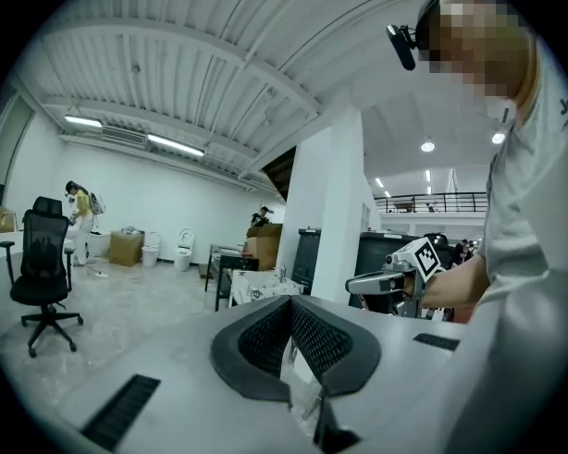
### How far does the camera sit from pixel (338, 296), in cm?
87

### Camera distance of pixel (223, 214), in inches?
150

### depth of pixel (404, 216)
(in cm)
475

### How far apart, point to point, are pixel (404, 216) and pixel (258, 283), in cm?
641

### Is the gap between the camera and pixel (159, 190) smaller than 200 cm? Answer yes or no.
no

